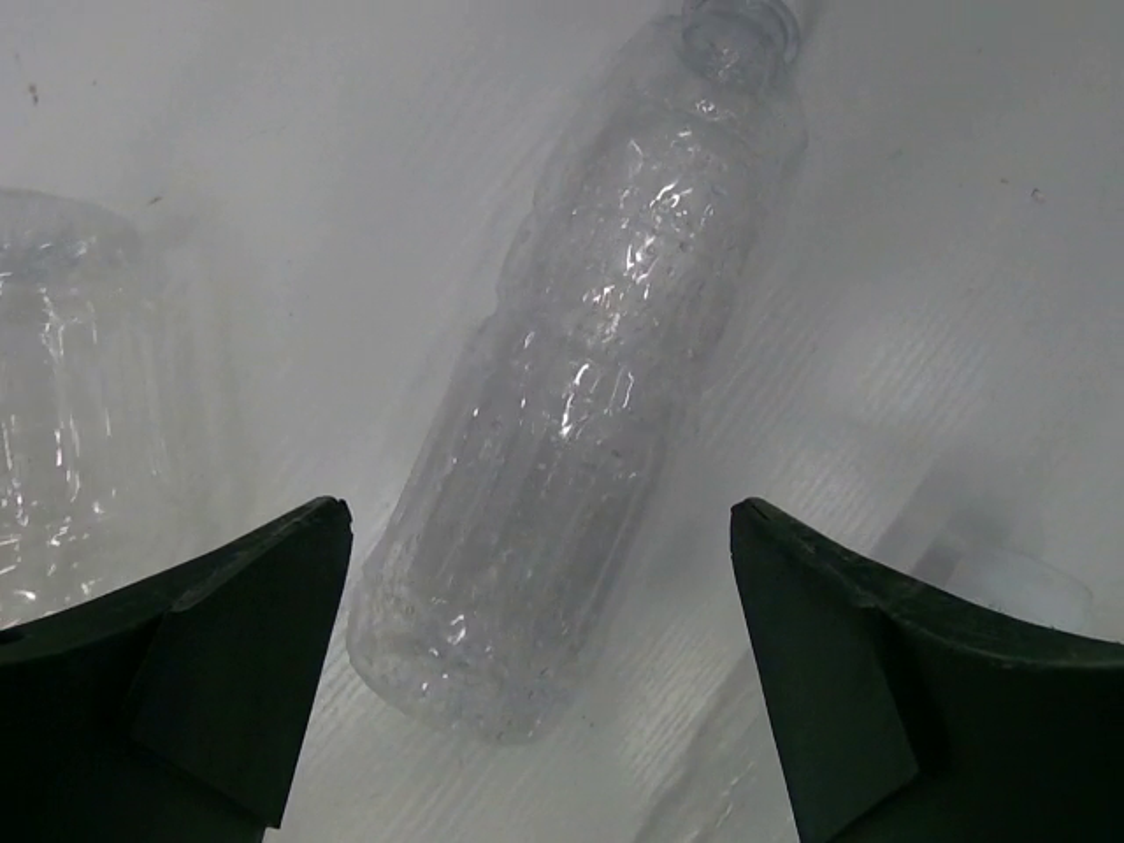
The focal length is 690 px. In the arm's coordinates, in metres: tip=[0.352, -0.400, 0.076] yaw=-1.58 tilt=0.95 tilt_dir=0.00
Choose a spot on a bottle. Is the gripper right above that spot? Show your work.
Bottle: pixel (489, 575)
Going straight down, the gripper lands at: (551, 497)
Gap right in the picture ≈ -0.019 m
Gap up in the picture ≈ -0.022 m
Picture right, in the arm's axes = (cos(yaw), sin(yaw)) = (cos(-1.58), sin(-1.58)) = (-0.009, -1.000)
Picture up, in the arm's axes = (-sin(yaw), cos(yaw)) = (1.000, -0.009)
Move = gap right * picture right + gap up * picture up = -0.019 * (-0.009, -1.000) + (-0.022) * (1.000, -0.009) = (-0.022, 0.019) m
New position = tip + move = (0.352, -0.400) + (-0.022, 0.019) = (0.330, -0.381) m
Distance to move = sqrt((-0.022)^2 + 0.019^2) = 0.029 m
Lined up (within 0.02 m)? 0.029 >= 0.02, so no
